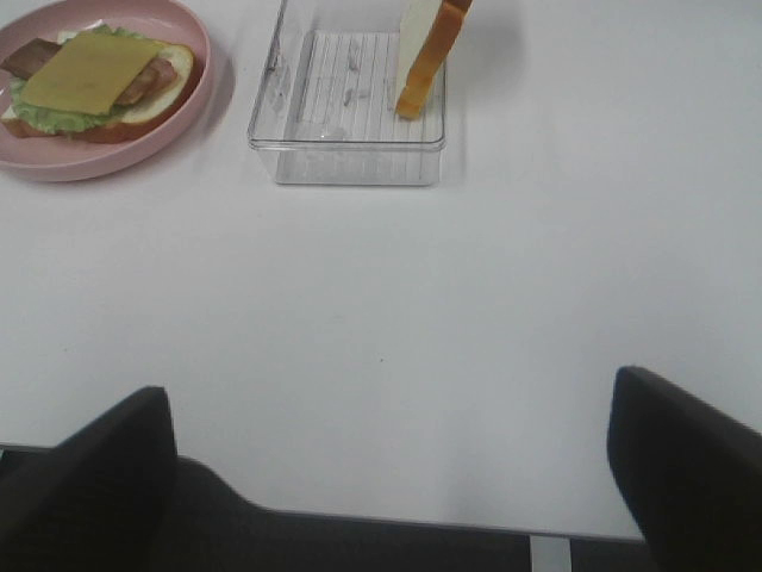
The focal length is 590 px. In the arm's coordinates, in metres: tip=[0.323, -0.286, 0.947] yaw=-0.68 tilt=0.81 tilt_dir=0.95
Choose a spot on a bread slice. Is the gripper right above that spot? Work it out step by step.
Bread slice: at (432, 23)
Where the gripper would land: (396, 499)
Gap right in the picture ≈ 0.029 m
Gap up in the picture ≈ 0.279 m
Picture right, in the arm's axes = (cos(yaw), sin(yaw)) = (cos(-0.68), sin(-0.68)) = (0.778, -0.629)
Picture up, in the arm's axes = (-sin(yaw), cos(yaw)) = (0.629, 0.778)
Move = gap right × picture right + gap up × picture up = 0.029 × (0.778, -0.629) + 0.279 × (0.629, 0.778) = (0.198, 0.199) m
New position = tip + move = (0.323, -0.286) + (0.198, 0.199) = (0.521, -0.087) m
Length of the move = √(0.198² + 0.199²) = 0.281 m
Lined up (within 0.02 m)? 0.281 ≥ 0.02, so no
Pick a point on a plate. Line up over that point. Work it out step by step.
Plate: at (36, 157)
Where the gripper would land: (396, 499)
Gap right in the picture ≈ -0.265 m
Gap up in the picture ≈ 0.243 m
Picture right, in the arm's axes = (cos(yaw), sin(yaw)) = (cos(-0.68), sin(-0.68)) = (0.778, -0.629)
Picture up, in the arm's axes = (-sin(yaw), cos(yaw)) = (0.629, 0.778)
Move = gap right × picture right + gap up × picture up = -0.265 × (0.778, -0.629) + 0.243 × (0.629, 0.778) = (-0.053, 0.356) m
New position = tip + move = (0.323, -0.286) + (-0.053, 0.356) = (0.270, 0.070) m
Length of the move = √((-0.053)² + 0.356²) = 0.360 m
Lined up already (within 0.02 m)? 0.360 ≥ 0.02, so no
